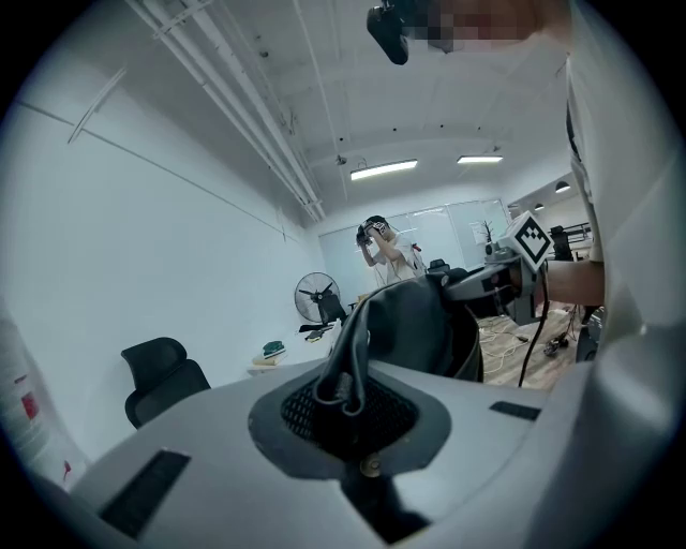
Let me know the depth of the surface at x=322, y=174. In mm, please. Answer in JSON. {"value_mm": 3229}
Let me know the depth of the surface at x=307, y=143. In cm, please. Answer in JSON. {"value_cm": 251.6}
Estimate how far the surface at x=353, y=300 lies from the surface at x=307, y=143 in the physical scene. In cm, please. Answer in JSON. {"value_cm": 347.4}
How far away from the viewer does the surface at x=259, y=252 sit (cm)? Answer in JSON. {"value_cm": 171.2}
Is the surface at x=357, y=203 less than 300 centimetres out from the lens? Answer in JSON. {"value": false}
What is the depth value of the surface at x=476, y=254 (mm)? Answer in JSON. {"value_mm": 3481}
